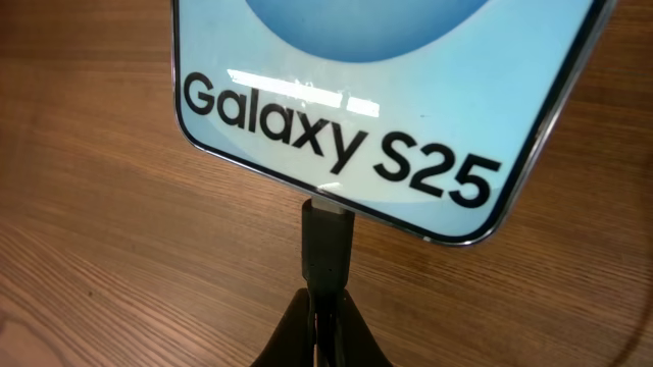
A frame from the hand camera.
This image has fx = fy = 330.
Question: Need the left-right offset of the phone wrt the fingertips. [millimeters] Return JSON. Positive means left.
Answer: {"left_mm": -10}

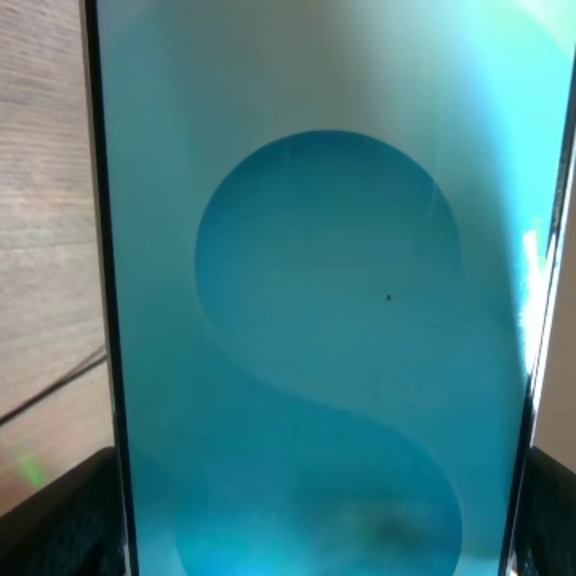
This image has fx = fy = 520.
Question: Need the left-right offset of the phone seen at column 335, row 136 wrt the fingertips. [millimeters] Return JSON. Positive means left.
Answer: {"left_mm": -3}

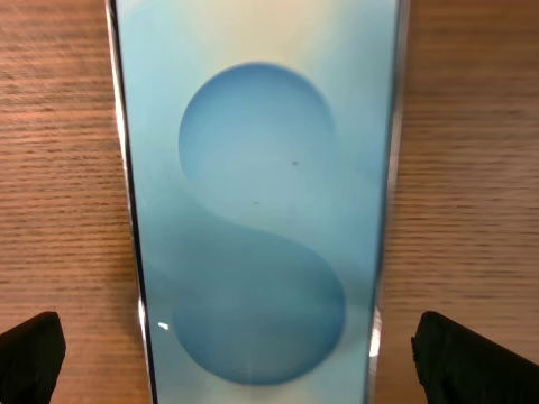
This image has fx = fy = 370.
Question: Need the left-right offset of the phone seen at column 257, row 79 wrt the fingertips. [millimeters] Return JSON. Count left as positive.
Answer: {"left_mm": -5}

